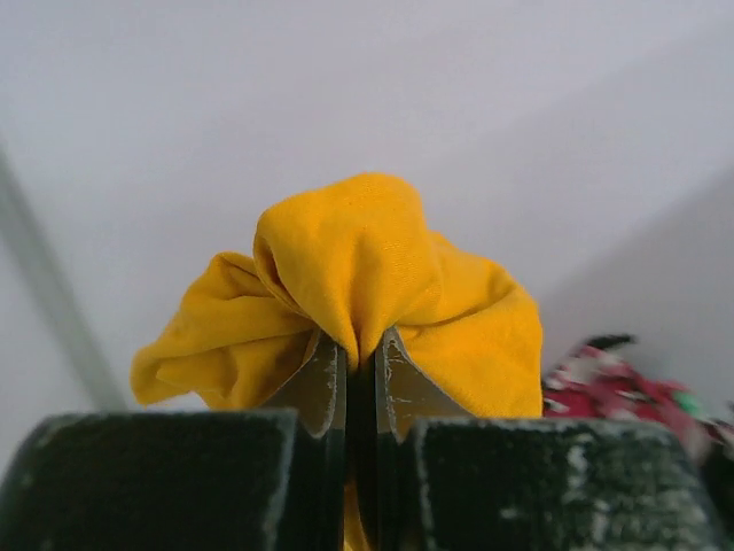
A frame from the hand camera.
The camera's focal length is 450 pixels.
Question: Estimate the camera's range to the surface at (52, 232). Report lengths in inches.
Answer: Seen from the camera, the surface at (52, 232) lies at a depth of 21.1 inches.

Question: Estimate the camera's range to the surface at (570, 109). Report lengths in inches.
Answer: Seen from the camera, the surface at (570, 109) lies at a depth of 19.8 inches.

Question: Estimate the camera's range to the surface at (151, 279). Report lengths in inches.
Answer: Seen from the camera, the surface at (151, 279) lies at a depth of 23.1 inches.

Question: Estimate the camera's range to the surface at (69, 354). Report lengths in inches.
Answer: Seen from the camera, the surface at (69, 354) lies at a depth of 25.5 inches.

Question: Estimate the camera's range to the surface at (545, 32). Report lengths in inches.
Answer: Seen from the camera, the surface at (545, 32) lies at a depth of 18.5 inches.

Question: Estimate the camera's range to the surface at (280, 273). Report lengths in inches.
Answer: Seen from the camera, the surface at (280, 273) lies at a depth of 5.2 inches.

